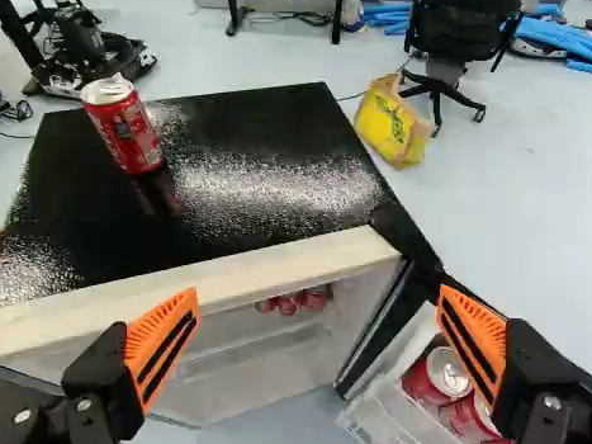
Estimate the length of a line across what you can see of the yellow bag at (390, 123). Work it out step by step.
Real size: about 47.7 cm
Endpoints: (369, 89), (416, 163)
Size in pixels = sqrt((416 - 369)^2 + (163 - 89)^2) = 88 px
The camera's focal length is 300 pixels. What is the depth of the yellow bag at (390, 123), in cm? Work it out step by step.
Distance from the camera = focal length * real size / size in pixels = 300 * 47.7 / 88 = 162.6 cm
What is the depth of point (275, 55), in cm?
232.1
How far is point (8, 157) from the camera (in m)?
1.495
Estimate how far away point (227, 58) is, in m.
2.234
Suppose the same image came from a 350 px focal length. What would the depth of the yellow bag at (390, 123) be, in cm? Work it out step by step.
Distance from the camera = focal length * real size / size in pixels = 350 * 47.7 / 88 = 189.7 cm
